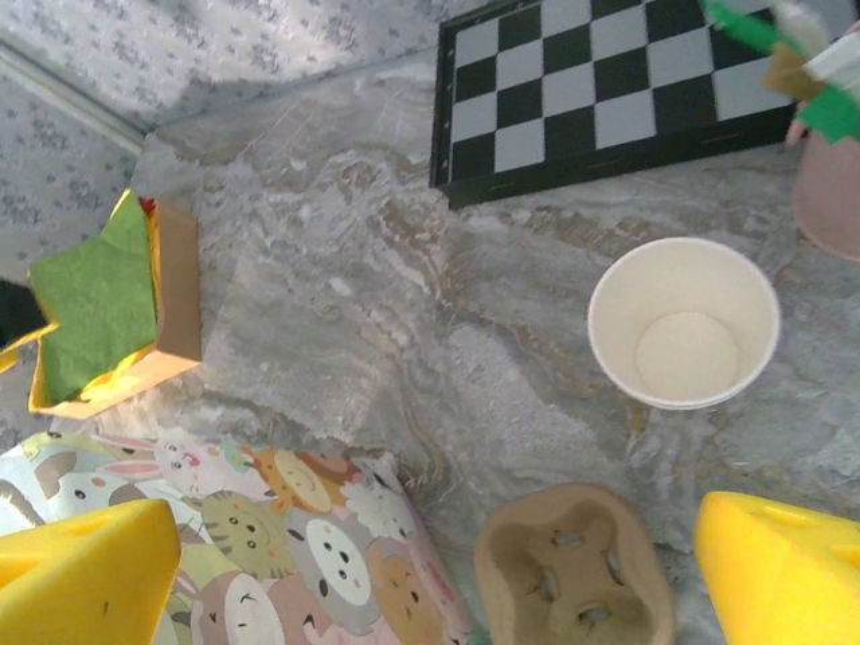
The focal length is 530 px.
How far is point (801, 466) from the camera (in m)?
0.305
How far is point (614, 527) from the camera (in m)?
0.306
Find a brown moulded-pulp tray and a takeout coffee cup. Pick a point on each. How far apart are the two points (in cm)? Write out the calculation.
Brown moulded-pulp tray: at (575, 571), depth ≈ 34.0 cm
Takeout coffee cup: at (684, 323), depth ≈ 34.0 cm
Offset in the image plane ≈ 17.7 cm
Depth offset = 34.0 - 34.0 = 0.0 cm
Total distance = sqrt(offset in the image plane^2 + depth offset^2) = sqrt(17.7^2 + 0.0^2) = 17.7 cm
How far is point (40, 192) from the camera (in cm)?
71.6
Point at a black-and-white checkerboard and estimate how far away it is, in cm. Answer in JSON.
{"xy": [605, 88], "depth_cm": 39.3}
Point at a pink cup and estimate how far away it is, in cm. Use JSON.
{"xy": [833, 188], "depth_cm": 28.0}
